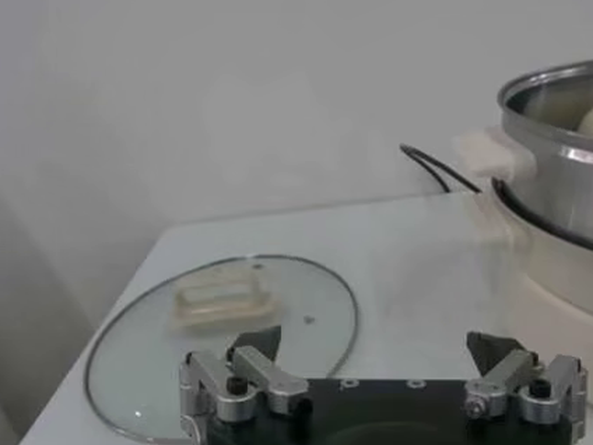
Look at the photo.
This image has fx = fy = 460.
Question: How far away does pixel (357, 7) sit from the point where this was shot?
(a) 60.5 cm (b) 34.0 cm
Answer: a

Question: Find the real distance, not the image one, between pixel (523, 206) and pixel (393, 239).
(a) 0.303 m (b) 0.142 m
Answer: a

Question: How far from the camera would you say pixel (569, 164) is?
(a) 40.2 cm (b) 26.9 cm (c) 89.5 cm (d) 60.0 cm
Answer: b

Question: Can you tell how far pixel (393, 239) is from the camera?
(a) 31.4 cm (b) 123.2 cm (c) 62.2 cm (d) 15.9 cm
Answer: c

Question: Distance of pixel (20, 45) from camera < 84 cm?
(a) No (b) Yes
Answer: b

